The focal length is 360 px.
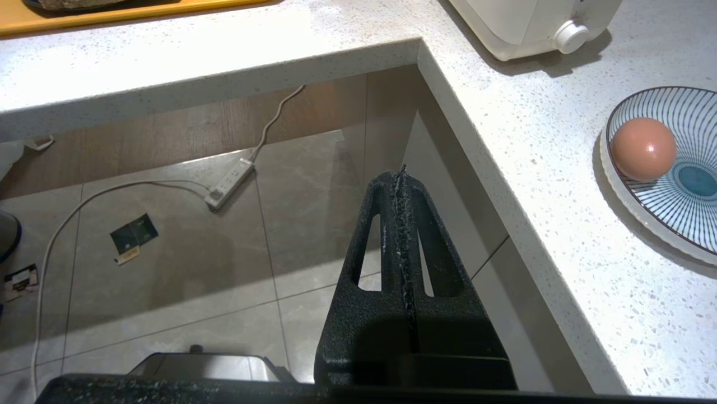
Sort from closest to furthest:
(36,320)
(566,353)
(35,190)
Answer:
1. (566,353)
2. (36,320)
3. (35,190)

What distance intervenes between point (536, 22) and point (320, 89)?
4.229 ft

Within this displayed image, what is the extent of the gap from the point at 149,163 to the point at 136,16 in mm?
1056

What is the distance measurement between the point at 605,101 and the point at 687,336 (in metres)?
0.231

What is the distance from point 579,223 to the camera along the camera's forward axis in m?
0.300

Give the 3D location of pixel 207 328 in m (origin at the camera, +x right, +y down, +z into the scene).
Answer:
(-0.448, 0.364, 1.043)

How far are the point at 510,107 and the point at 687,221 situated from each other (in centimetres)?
17.5

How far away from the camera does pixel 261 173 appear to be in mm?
1310

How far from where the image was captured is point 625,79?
15.24 inches

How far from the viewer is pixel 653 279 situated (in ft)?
0.907

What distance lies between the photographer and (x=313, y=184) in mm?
1293

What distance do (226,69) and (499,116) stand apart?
284 mm

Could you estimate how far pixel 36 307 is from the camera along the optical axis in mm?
1056

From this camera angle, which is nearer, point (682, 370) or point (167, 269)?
point (682, 370)

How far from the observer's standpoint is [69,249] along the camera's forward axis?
1.146 m

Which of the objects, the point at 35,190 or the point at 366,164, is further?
the point at 35,190

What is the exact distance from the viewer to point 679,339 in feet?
0.837

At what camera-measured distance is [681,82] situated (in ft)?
1.270

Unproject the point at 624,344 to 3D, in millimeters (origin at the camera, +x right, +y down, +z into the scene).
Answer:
(185, 100, 253)

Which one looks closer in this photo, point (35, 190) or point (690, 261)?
point (690, 261)

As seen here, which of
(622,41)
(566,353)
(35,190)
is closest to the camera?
(566,353)

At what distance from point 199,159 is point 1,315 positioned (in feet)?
2.366

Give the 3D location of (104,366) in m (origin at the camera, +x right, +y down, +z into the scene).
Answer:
(-0.705, 0.446, 0.977)
